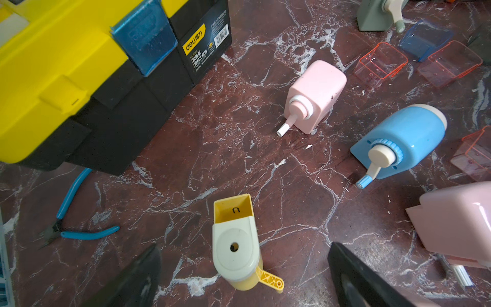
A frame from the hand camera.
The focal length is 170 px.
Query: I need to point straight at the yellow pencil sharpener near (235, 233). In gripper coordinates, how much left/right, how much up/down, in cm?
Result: left by 1.0 centimetres / down by 6.0 centimetres
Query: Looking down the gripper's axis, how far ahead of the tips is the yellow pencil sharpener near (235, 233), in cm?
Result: 5.9 centimetres
